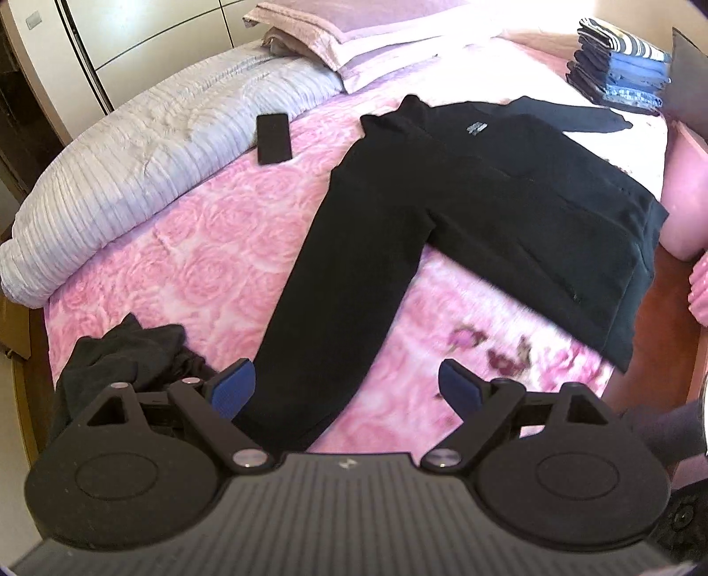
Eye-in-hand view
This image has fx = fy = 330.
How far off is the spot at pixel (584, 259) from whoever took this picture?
It's about 41.8 centimetres away.

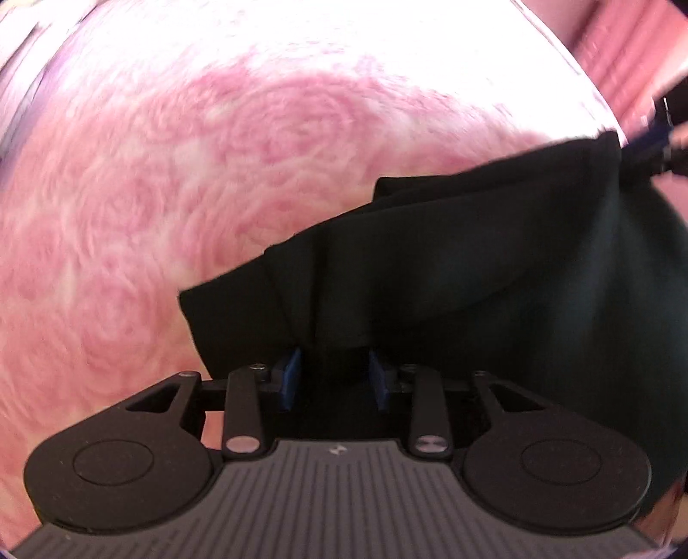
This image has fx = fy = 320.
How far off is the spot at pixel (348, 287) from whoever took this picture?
It's about 14.9 centimetres away.

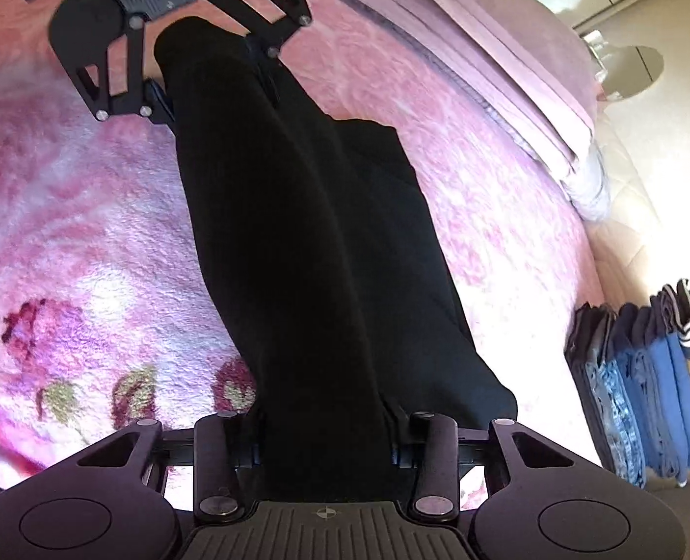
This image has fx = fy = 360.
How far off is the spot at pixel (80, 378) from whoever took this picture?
It's about 15.2 centimetres away.

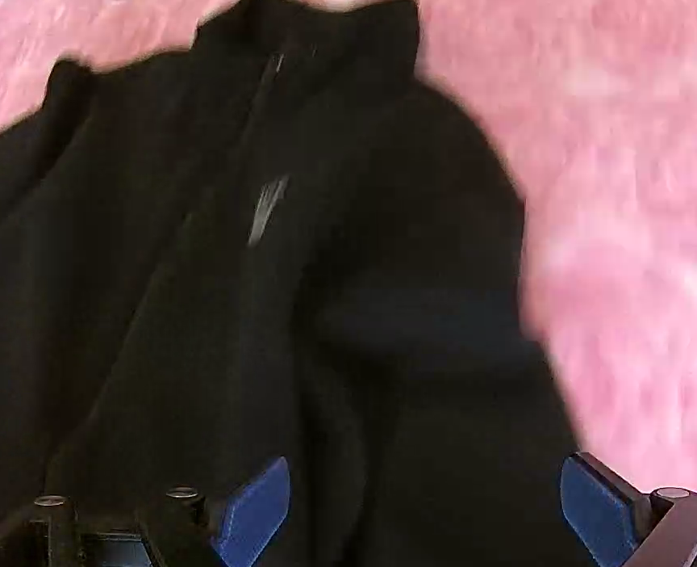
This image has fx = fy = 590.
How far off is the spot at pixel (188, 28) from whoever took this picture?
It's about 49.8 centimetres away.

